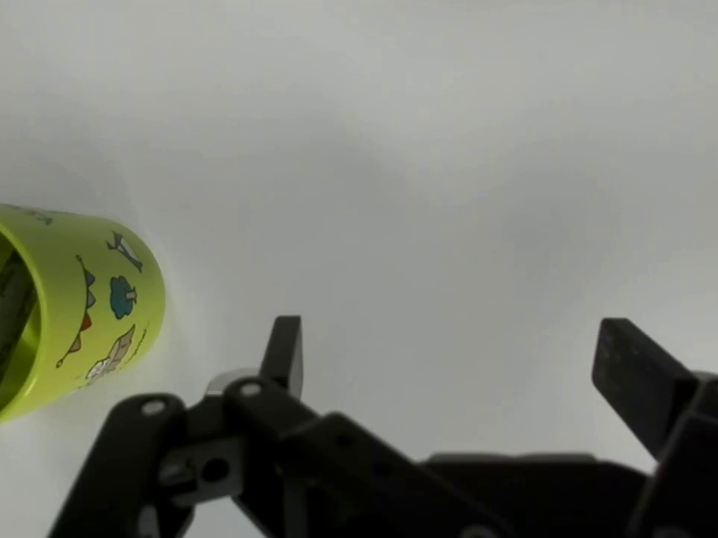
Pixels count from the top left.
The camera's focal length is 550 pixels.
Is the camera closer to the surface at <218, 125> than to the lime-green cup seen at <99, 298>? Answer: No
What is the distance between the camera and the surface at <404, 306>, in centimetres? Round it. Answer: 27 centimetres
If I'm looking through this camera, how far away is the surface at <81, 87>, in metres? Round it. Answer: 0.28 metres
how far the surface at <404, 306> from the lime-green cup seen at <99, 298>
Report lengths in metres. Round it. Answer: 0.14 metres
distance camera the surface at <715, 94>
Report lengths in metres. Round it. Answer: 0.25 metres
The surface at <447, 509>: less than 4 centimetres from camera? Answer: No
